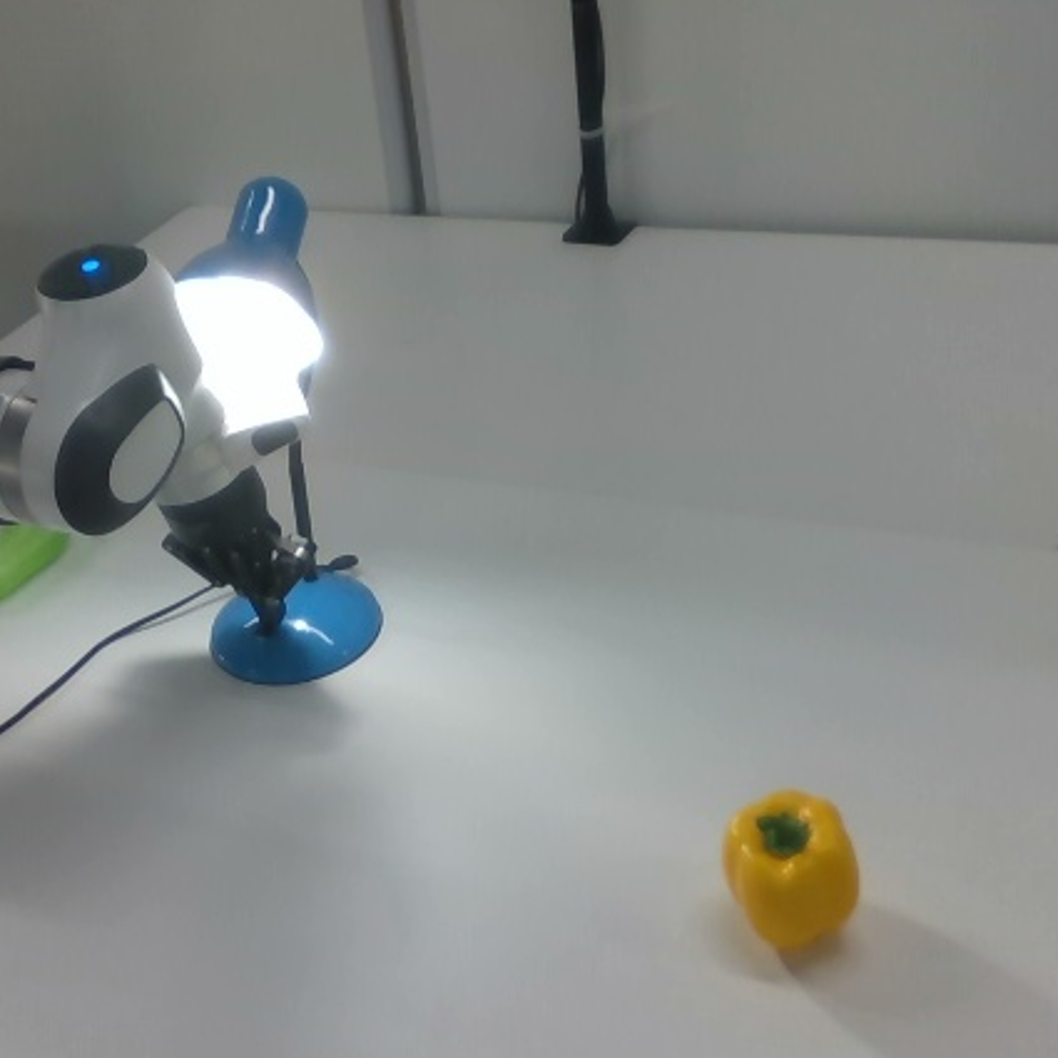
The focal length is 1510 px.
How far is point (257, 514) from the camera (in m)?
1.079
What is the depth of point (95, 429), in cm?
89.4
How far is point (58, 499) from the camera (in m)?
0.895
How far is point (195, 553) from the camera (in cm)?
115.2
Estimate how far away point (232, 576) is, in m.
1.139
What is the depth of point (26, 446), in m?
0.894
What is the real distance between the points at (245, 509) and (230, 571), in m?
0.086
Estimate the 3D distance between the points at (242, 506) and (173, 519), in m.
0.050
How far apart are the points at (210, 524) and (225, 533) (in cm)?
1.6
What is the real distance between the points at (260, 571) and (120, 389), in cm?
25.8
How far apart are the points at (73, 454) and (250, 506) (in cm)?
20.2
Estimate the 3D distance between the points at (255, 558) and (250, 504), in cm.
5.8
